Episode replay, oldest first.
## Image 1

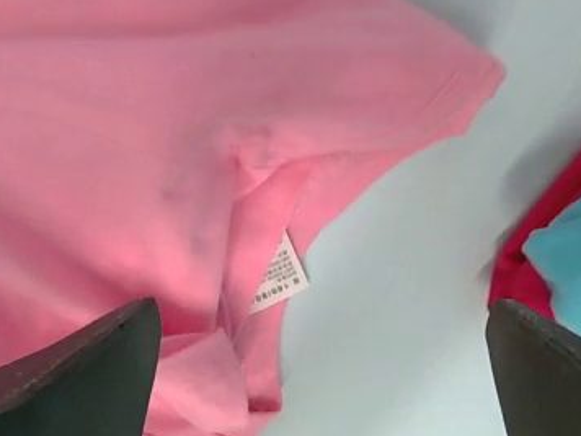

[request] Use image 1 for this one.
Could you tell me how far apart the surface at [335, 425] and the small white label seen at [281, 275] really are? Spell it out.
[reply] eighty-three millimetres
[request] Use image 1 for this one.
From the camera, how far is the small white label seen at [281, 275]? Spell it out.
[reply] two hundred fifty-seven millimetres
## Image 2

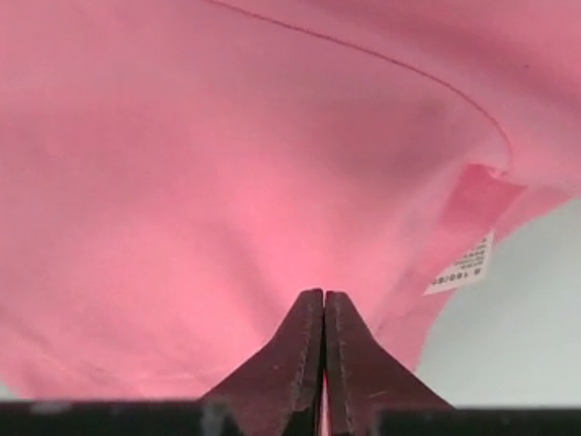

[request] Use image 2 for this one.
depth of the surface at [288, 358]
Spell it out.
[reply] one hundred thirteen millimetres
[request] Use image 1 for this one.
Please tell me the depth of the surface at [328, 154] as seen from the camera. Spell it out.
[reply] two hundred thirty-two millimetres
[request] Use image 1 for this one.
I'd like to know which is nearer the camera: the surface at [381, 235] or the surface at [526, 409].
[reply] the surface at [526, 409]
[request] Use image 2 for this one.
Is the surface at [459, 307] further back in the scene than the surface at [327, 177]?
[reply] yes
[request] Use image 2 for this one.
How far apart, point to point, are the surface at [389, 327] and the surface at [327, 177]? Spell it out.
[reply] sixty-six millimetres
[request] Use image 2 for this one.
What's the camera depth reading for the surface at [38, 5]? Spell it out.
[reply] one hundred sixty-eight millimetres
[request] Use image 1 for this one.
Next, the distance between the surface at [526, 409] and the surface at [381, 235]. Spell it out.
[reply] one hundred thirty-four millimetres
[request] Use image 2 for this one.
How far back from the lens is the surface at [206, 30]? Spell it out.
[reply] one hundred seventy-seven millimetres
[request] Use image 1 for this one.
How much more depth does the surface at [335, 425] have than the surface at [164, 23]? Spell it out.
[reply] seventy millimetres
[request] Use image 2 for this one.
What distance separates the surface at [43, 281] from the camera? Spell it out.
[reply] two hundred twenty-one millimetres
